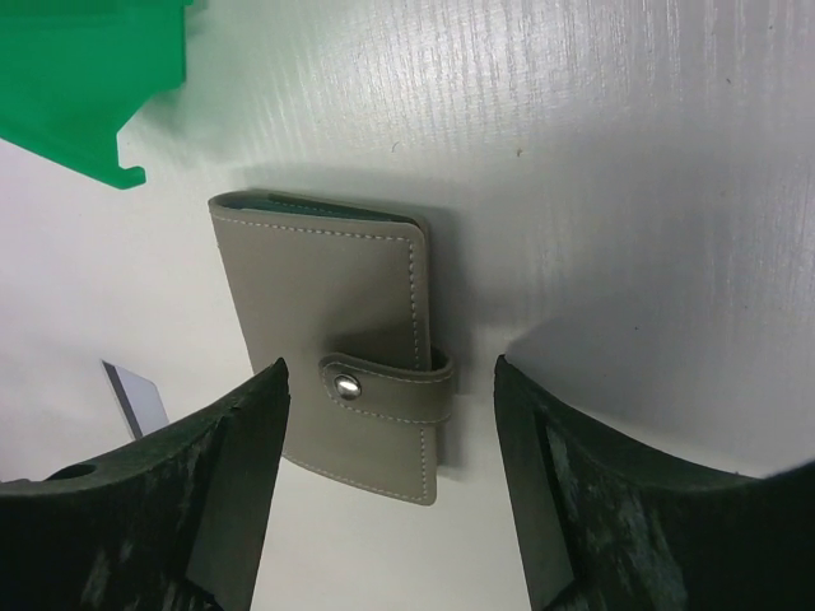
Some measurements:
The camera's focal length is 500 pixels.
What lateral direction should the gripper take to approach the green plastic bin near (x=83, y=63)?

Left

which way does the green plastic bin near (x=83, y=63) need to move to get to the wallet? left or right?

Right

From what you can see on screen, is the green plastic bin near (x=83, y=63) up or down from the wallet?

Up

If the gripper were moved 6 centimetres forward, would its fingertips stop short of the green plastic bin near (x=83, y=63)? Write 1 for yes and 0 for no.

0

